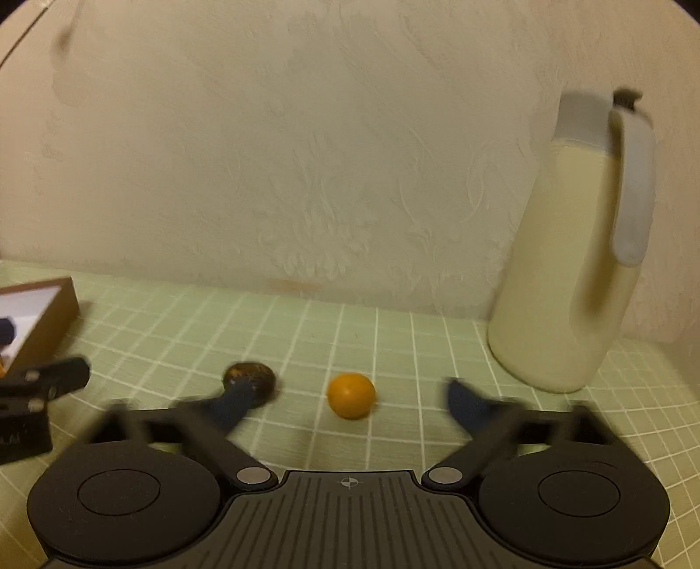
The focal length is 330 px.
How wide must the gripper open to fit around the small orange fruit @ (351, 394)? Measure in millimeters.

about 34 mm

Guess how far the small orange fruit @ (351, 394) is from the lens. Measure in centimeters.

about 21.7 cm

